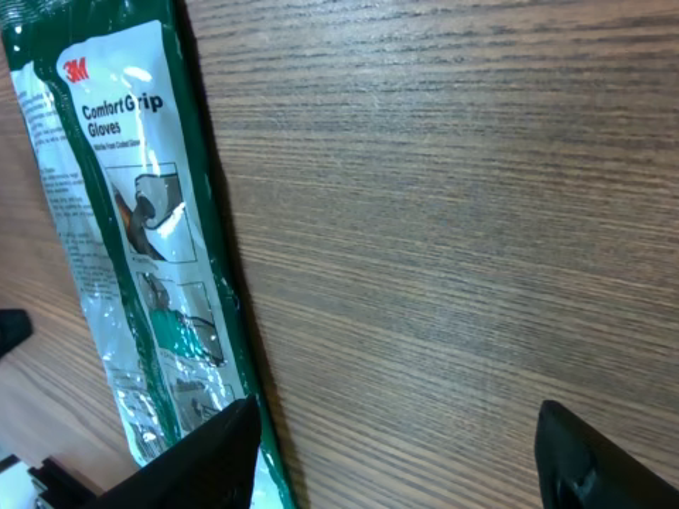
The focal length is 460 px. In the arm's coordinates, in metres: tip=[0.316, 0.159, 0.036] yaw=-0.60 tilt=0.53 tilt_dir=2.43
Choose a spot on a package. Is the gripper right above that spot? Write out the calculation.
Package: at (95, 55)
Going straight down, the gripper lands at: (481, 319)
Gap right in the image ≈ -0.165 m
Gap up in the image ≈ 0.075 m
Image right, in the arm's axes = (cos(yaw), sin(yaw)) = (cos(-0.60), sin(-0.60)) = (0.825, -0.565)
Image up, in the arm's axes = (-sin(yaw), cos(yaw)) = (0.565, 0.825)
Move = gap right × image right + gap up × image up = -0.165 × (0.825, -0.565) + 0.075 × (0.565, 0.825) = (-0.094, 0.155) m
Target = tip + move = (0.316, 0.159) + (-0.094, 0.155) = (0.222, 0.314) m
Length of the move = √((-0.094)² + 0.155²) = 0.181 m
Lined up (within 0.02 m)? 0.181 ≥ 0.02, so no
